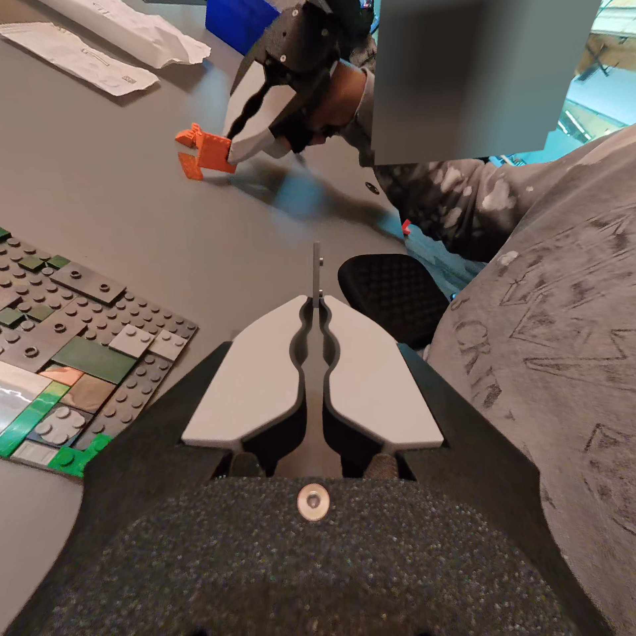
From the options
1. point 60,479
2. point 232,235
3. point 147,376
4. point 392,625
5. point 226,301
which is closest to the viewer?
point 392,625

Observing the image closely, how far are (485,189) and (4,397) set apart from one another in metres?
0.458

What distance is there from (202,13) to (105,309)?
855mm

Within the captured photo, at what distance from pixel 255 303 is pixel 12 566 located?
0.172 m

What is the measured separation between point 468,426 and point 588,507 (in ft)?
0.513

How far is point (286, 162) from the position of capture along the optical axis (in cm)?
39.6

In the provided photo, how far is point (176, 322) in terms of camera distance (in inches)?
6.96

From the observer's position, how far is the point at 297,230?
311 mm

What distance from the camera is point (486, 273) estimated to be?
0.940ft

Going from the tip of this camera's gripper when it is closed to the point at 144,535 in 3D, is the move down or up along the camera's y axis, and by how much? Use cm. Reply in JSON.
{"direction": "down", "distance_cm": 4.5}

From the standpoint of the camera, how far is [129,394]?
0.142 meters

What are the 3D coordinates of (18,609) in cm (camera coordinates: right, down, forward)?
(-10.6, 10.3, 9.5)

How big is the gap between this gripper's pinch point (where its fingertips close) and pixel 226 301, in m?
0.097

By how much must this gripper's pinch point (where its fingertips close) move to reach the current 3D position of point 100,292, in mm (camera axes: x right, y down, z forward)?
(-129, -6, 16)

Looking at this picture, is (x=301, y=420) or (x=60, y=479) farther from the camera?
(x=60, y=479)

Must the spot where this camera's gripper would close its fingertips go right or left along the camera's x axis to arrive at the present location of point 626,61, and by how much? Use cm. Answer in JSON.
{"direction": "right", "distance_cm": 454.2}

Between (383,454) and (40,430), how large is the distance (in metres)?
0.147

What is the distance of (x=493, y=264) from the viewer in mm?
283

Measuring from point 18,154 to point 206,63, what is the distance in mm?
412

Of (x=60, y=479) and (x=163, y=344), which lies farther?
(x=163, y=344)

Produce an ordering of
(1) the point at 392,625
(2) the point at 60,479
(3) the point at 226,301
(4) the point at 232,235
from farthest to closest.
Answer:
(4) the point at 232,235
(3) the point at 226,301
(2) the point at 60,479
(1) the point at 392,625

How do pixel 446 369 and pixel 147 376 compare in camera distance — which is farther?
pixel 446 369

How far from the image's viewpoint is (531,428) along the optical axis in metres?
0.179

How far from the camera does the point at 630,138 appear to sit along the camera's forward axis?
24.0 cm

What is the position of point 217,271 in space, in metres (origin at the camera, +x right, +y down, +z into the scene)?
(-0.083, -0.038, 0.220)

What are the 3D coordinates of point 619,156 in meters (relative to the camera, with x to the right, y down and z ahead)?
(0.260, -0.139, 0.230)

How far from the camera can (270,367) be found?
84 mm
